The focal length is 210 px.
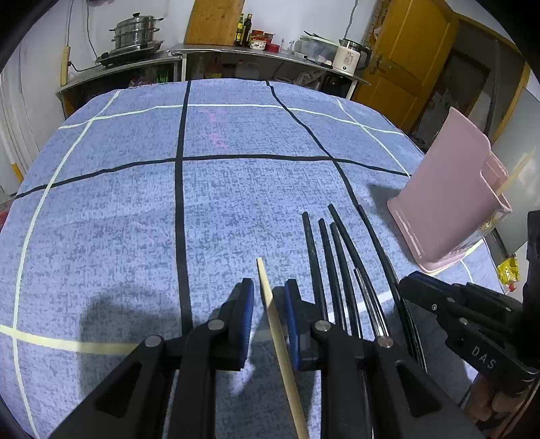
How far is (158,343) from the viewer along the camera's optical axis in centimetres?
6.2

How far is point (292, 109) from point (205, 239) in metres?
0.287

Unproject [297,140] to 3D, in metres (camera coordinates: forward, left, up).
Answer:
(0.236, -0.037, 0.112)

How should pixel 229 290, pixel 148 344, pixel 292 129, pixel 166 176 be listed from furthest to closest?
pixel 292 129
pixel 166 176
pixel 229 290
pixel 148 344

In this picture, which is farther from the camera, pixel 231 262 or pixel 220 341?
pixel 231 262

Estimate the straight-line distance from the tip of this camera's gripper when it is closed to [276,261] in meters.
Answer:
0.019

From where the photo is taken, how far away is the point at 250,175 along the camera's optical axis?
0.603 ft

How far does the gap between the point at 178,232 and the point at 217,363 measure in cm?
9.8

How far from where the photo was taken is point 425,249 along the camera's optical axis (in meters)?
0.164

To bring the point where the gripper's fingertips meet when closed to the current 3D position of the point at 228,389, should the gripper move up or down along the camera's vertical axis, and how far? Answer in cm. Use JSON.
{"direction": "down", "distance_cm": 5.1}

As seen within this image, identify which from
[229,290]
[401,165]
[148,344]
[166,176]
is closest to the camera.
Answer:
[148,344]

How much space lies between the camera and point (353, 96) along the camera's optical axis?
1.151 meters

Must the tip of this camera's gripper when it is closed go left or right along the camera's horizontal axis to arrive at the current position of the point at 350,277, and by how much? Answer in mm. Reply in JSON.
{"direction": "right", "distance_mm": 62}

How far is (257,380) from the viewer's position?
95 mm

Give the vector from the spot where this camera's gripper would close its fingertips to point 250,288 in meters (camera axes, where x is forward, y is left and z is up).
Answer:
(-0.017, 0.009, 0.003)

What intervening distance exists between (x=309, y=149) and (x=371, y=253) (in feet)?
0.454

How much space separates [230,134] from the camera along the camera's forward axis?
0.724 feet

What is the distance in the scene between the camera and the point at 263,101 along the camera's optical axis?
30.8 centimetres

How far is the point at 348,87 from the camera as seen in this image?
41.07 inches

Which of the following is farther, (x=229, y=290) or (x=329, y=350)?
(x=229, y=290)

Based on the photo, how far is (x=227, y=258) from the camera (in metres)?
0.135

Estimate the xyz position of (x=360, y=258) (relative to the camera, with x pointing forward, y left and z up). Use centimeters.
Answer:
(15.7, -7.7, -2.2)

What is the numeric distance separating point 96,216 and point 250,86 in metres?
0.367

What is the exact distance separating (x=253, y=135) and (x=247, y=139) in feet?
0.042

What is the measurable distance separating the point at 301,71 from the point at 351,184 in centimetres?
142.2

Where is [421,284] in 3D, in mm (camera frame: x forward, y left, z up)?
(120, -115, -39)
